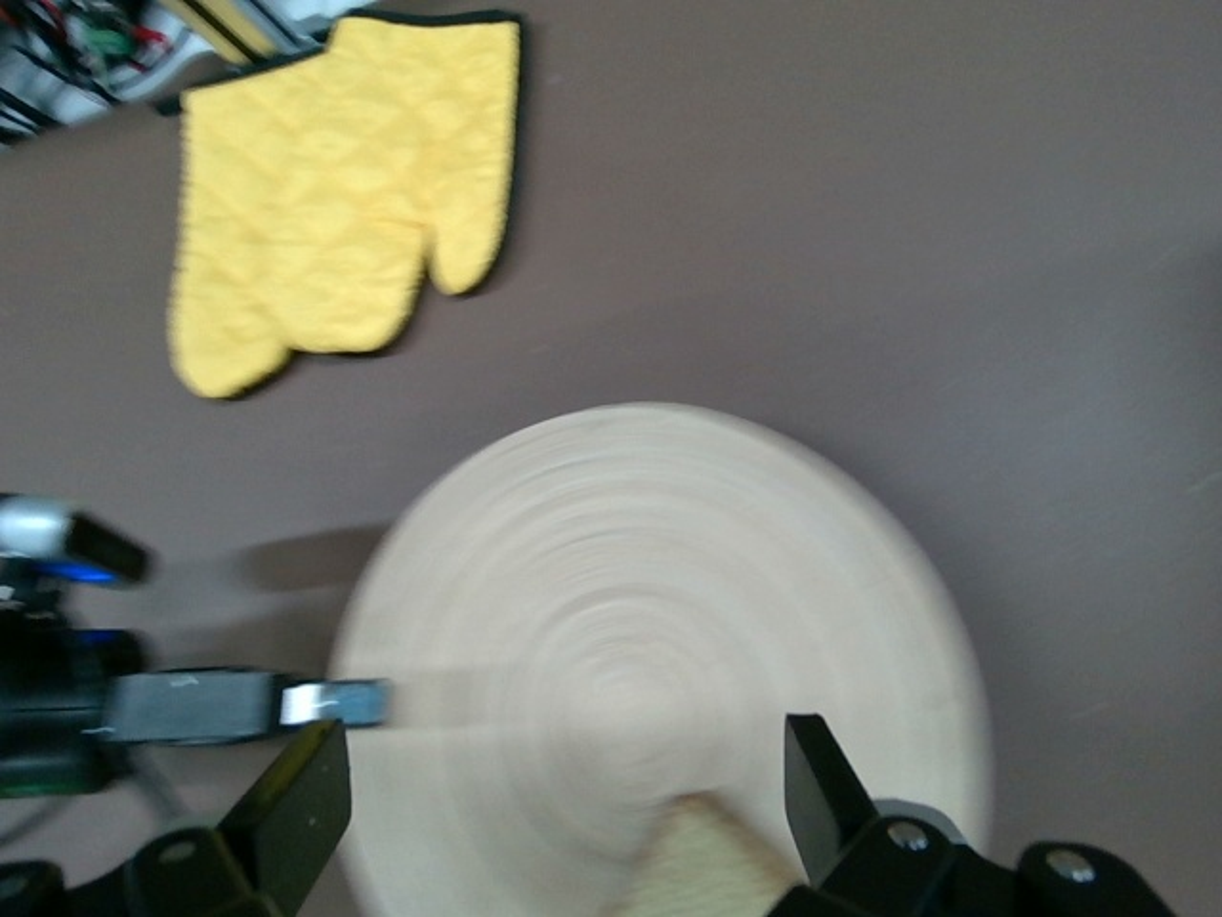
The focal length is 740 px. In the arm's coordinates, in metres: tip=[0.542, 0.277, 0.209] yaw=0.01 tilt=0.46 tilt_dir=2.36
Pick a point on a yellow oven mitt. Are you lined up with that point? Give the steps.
Yellow oven mitt: at (346, 170)
Spot straight below the gripper: (729, 666)
Error right in the picture ≈ -0.227 m
Error up in the picture ≈ 0.301 m
Picture right, in the arm's axes = (cos(yaw), sin(yaw)) = (cos(0.01), sin(0.01)) = (1.000, 0.010)
Picture up, in the arm's axes = (-sin(yaw), cos(yaw)) = (-0.010, 1.000)
Move = error right × picture right + error up × picture up = -0.227 × (1.000, 0.010) + 0.301 × (-0.010, 1.000) = (-0.230, 0.299) m
Target = tip + move = (0.542, 0.277) + (-0.230, 0.299) = (0.312, 0.576) m
Length of the move = √((-0.230)² + 0.299²) = 0.377 m
Lined up (within 0.02 m)? 0.377 ≥ 0.02, so no
